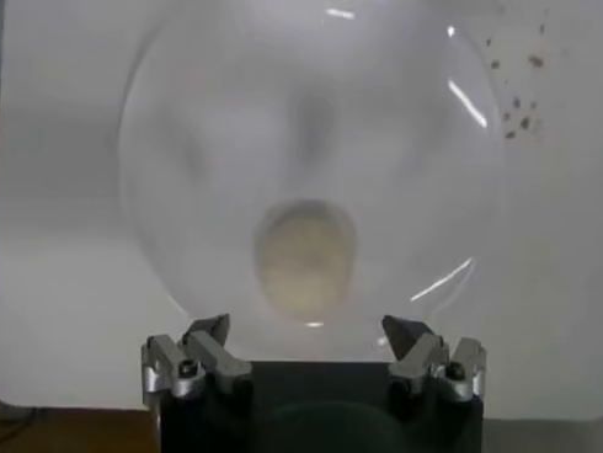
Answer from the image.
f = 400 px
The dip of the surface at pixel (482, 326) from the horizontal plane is 0°.
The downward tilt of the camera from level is 78°.
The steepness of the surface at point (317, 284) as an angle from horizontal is 4°.
